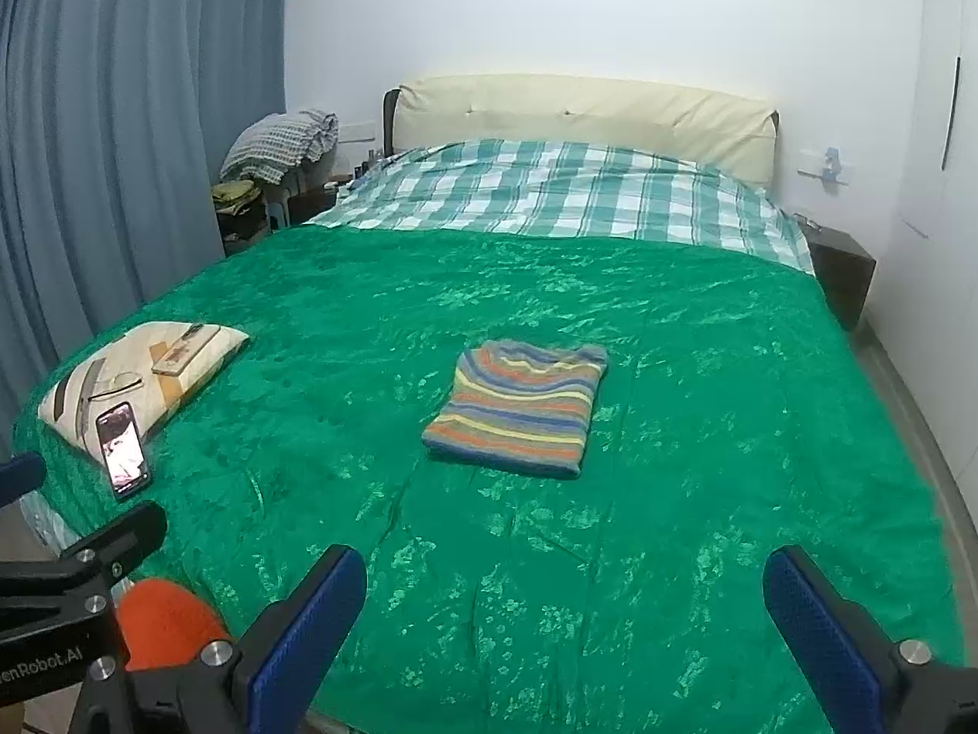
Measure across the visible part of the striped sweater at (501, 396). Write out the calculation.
True size ≈ 20.5 cm
Edge pixels: (453, 386), (589, 416)
Apparent size = √((589 − 453)² + (416 − 386)²) = 139 px
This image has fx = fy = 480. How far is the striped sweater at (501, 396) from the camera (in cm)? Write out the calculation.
Distance = focal length × true size / apparent size = 480 × 20.5 / 139 = 70.8 cm
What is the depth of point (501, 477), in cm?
56.6
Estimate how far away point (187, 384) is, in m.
0.634
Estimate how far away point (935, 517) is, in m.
0.488
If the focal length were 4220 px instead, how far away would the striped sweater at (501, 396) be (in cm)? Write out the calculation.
Distance = focal length × true size / apparent size = 4220 × 20.5 / 139 = 622.4 cm
